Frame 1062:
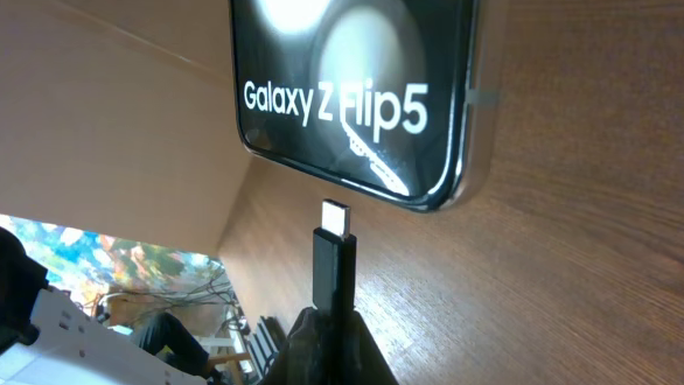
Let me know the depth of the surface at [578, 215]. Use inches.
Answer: 11.3 inches
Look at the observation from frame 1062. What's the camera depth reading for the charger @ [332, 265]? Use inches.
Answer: 3.4 inches
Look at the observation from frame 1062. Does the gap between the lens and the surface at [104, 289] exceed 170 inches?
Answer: Nope
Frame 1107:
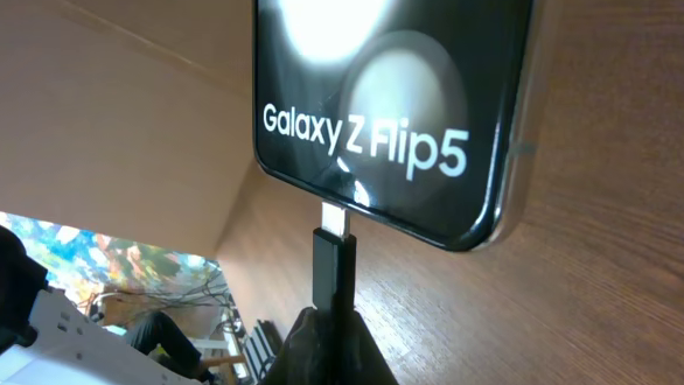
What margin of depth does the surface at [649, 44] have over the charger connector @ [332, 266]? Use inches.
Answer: 7.9 inches
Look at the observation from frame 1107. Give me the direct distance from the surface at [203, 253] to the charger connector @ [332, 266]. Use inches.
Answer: 34.2 inches
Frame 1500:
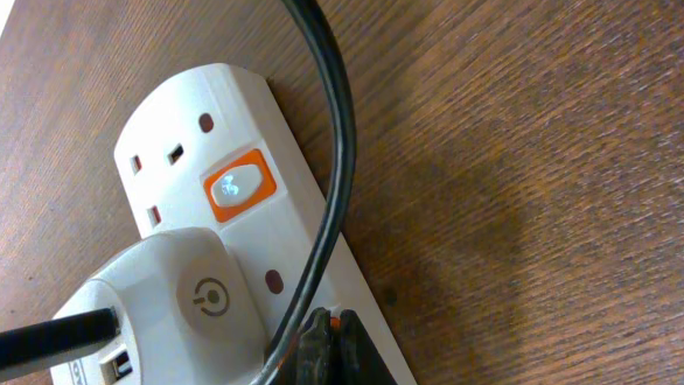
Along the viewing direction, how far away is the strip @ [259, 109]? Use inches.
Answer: 4.8 inches
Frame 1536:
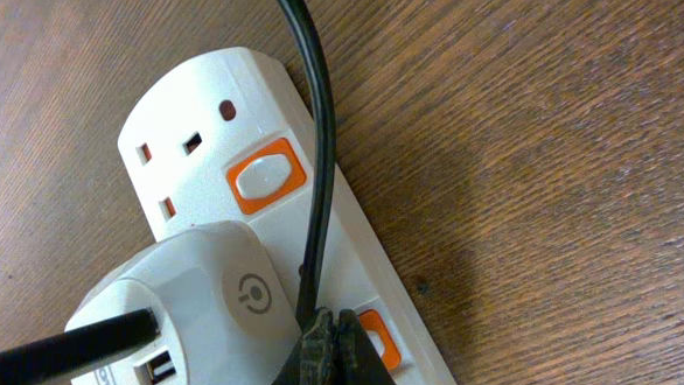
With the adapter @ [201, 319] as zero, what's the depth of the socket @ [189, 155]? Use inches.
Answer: 1.7 inches
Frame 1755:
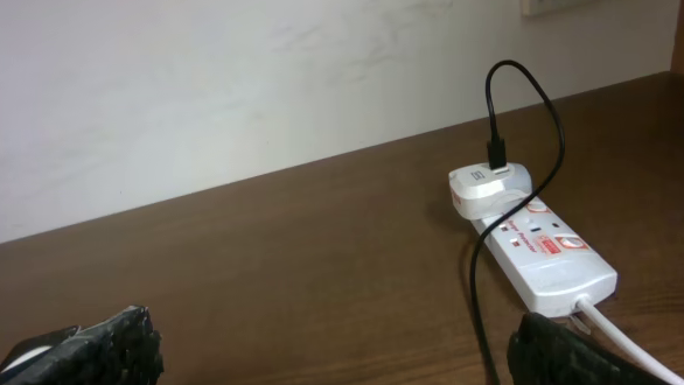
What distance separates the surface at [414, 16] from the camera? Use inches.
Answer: 21.6 inches
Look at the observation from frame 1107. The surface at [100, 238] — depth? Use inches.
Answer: 78.0 inches
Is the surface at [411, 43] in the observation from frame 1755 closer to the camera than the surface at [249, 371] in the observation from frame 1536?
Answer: Nope
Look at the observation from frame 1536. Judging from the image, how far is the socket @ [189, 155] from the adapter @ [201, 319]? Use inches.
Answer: 2.4 inches
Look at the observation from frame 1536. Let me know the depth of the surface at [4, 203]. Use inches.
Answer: 9.7 inches
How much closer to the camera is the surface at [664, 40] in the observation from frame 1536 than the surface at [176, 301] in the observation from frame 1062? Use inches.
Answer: 87.8 inches
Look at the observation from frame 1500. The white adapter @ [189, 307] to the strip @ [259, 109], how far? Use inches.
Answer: 2.6 inches
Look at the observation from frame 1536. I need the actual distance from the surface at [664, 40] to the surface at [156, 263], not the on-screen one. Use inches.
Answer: 5.0 inches
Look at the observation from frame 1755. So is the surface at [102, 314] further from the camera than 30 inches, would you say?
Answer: Nope
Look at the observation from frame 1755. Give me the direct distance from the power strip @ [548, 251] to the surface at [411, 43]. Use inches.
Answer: 15.0 inches
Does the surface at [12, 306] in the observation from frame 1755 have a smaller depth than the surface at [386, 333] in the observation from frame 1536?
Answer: Nope
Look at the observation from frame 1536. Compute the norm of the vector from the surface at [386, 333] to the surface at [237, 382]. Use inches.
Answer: 1.5 inches
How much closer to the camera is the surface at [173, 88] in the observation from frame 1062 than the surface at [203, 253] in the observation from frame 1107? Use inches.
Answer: 6.5 inches
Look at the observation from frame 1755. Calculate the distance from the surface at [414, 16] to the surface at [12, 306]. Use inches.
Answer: 26.0 inches
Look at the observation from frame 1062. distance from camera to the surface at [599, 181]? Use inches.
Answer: 11.1 inches
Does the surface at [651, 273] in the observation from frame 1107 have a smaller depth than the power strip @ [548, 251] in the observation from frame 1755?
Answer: Yep
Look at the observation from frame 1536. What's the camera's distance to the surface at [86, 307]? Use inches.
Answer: 3.7 inches
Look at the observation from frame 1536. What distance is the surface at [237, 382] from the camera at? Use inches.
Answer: 3.0 inches
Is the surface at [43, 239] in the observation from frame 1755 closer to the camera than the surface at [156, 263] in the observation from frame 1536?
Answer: Nope
